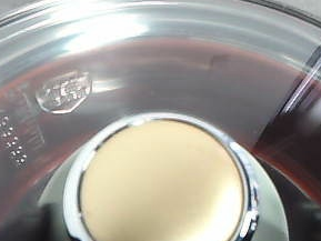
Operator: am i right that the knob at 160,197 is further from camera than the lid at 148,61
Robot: no
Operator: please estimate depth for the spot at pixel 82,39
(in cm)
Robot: 22.0 cm
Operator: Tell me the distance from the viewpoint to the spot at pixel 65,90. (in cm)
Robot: 22.0 cm
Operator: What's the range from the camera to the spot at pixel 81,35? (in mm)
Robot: 220 mm
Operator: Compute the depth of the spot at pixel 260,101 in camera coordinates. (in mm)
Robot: 224 mm
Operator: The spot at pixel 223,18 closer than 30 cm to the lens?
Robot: yes
